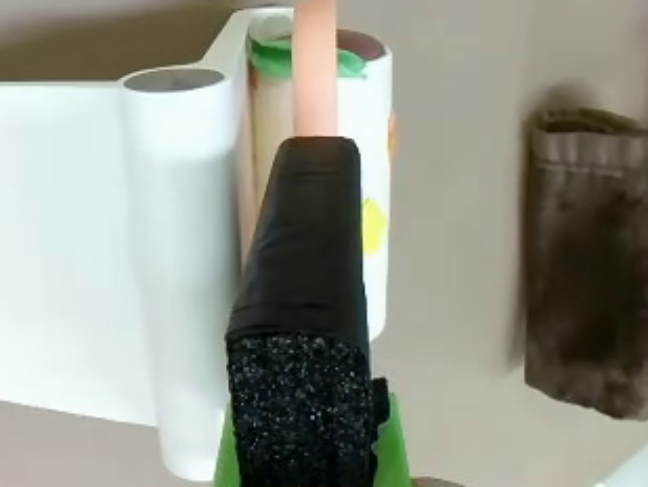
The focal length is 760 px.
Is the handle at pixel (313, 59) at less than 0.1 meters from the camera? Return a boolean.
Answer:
false
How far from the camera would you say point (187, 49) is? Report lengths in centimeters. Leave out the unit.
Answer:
24.9
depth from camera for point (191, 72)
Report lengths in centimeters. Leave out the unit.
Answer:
17.0
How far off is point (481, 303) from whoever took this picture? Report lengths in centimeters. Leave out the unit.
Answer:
40.8
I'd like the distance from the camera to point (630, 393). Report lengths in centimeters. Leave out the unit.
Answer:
38.9
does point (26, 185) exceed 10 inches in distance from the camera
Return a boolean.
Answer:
false
